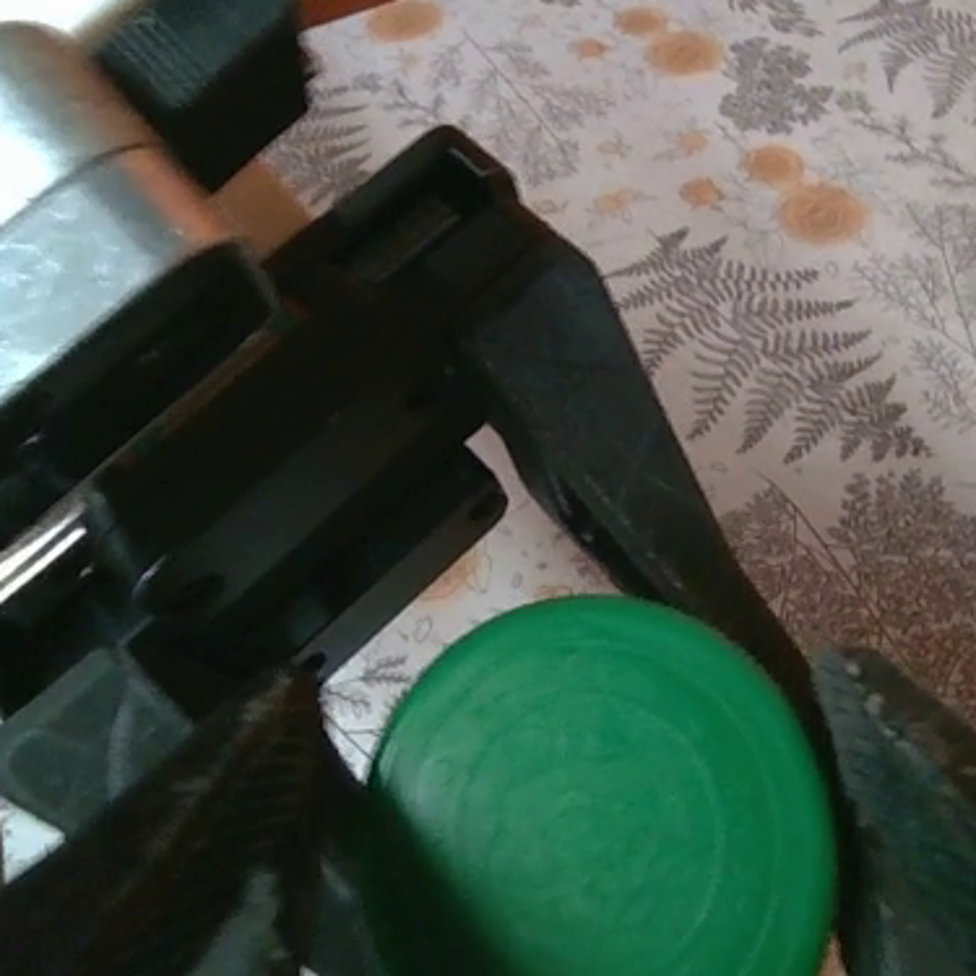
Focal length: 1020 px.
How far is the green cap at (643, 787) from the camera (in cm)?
8.3
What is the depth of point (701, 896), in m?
0.077
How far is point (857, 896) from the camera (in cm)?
8.3
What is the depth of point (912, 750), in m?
0.071
